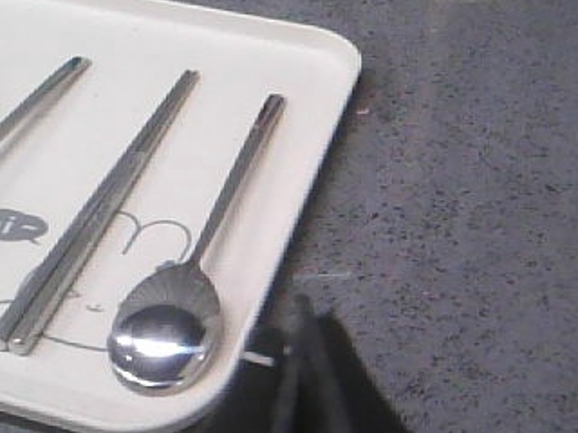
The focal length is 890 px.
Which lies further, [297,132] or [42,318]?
[297,132]

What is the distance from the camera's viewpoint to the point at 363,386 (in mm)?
96

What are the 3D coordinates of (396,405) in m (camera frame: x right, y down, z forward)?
(0.036, 0.063, 0.303)

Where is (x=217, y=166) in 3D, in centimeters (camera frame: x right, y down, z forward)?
(-3.2, -2.2, 39.3)

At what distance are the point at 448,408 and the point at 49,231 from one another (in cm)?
16.8

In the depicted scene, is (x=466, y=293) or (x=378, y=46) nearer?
(x=466, y=293)

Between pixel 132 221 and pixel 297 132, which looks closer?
pixel 132 221

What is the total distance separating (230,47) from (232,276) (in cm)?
16.8

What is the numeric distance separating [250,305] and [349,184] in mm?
85

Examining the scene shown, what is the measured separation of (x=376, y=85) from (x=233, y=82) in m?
0.073

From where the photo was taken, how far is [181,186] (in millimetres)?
381

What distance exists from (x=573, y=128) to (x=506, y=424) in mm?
183

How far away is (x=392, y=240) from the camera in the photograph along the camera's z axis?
36.4 cm

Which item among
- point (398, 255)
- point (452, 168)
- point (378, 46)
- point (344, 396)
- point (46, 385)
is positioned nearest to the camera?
point (344, 396)

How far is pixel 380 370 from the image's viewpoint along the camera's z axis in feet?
1.031

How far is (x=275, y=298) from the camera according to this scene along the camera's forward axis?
33.8 centimetres

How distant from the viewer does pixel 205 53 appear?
0.461m

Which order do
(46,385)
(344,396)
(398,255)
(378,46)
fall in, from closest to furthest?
(344,396) < (46,385) < (398,255) < (378,46)

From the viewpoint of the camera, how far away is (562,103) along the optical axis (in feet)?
1.461

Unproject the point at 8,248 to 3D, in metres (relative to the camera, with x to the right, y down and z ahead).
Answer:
(-0.109, 0.012, 0.348)

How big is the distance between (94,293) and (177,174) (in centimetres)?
7.5

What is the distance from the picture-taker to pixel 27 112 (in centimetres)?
40.8

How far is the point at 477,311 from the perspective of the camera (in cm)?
33.7
